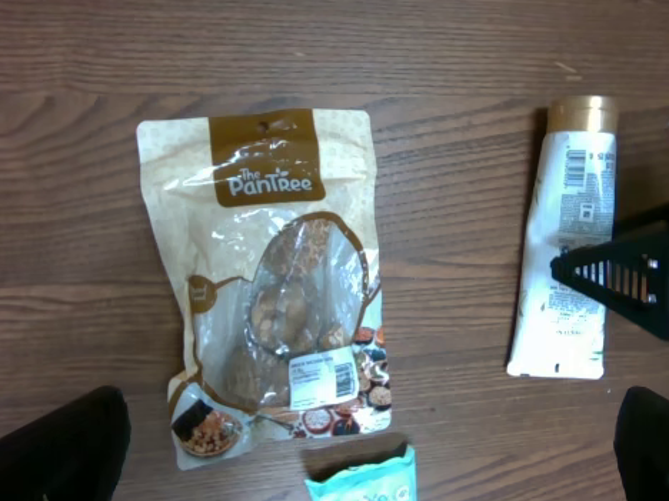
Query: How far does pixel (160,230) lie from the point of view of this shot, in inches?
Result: 11.4 inches from the camera.
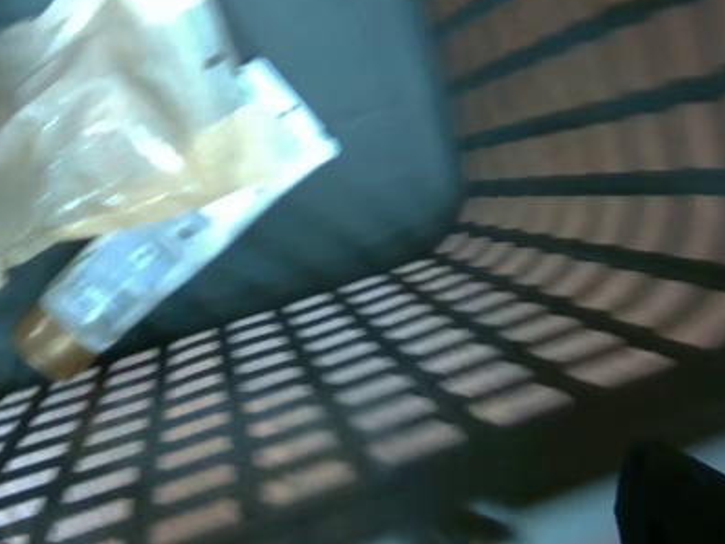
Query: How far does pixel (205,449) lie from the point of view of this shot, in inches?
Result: 9.1 inches from the camera.
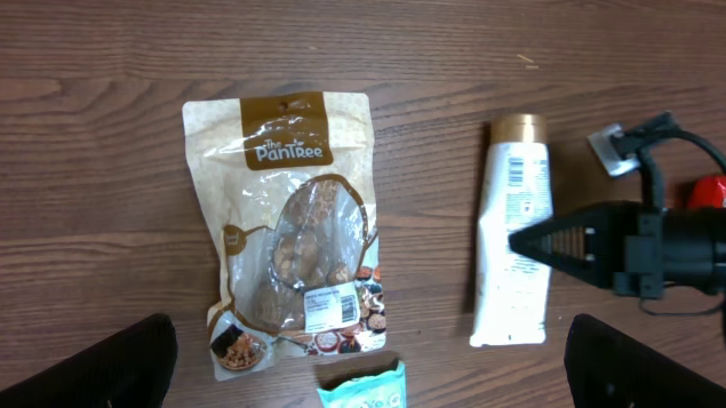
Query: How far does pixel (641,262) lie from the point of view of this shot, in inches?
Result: 10.0 inches from the camera.
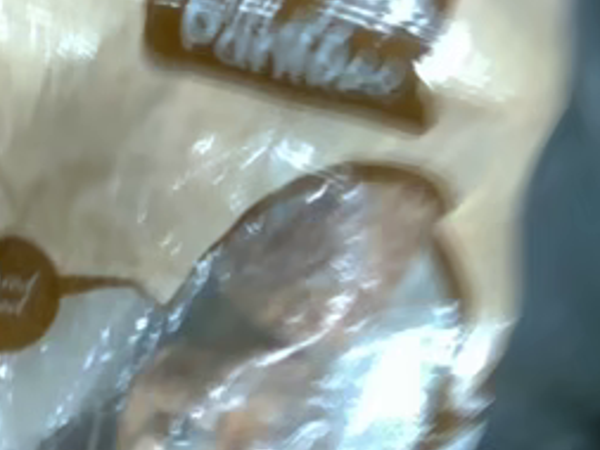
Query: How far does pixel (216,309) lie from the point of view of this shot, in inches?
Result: 6.6 inches from the camera.
